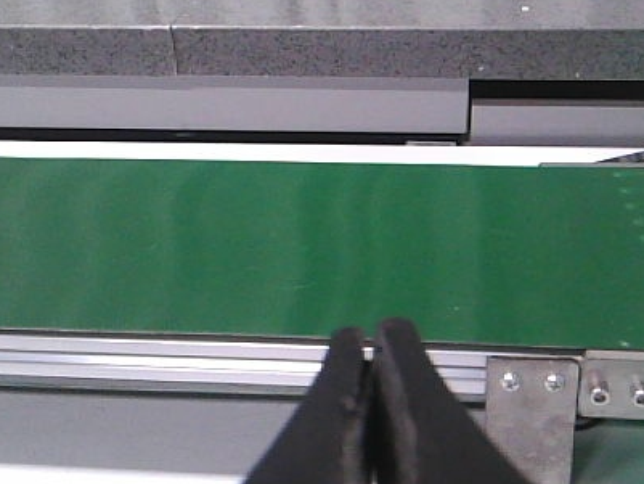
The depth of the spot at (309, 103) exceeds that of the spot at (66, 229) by 23.0 cm.
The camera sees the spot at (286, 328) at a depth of 31.7 cm.
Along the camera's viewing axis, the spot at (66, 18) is 61.8 cm out.
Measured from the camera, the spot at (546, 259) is 34.5 cm away.
